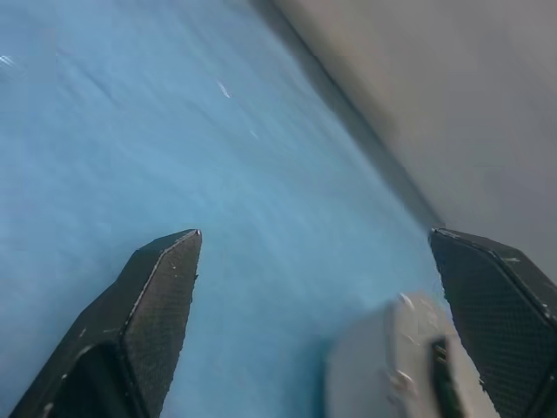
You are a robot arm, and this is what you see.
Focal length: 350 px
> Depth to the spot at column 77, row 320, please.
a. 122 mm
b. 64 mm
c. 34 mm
b. 64 mm
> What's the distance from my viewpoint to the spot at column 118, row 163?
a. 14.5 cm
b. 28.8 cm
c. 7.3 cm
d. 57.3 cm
a. 14.5 cm
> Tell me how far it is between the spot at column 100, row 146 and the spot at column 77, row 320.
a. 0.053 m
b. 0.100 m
b. 0.100 m
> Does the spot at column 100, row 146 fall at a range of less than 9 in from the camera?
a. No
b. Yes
b. Yes
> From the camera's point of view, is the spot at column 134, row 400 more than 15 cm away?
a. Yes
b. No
b. No
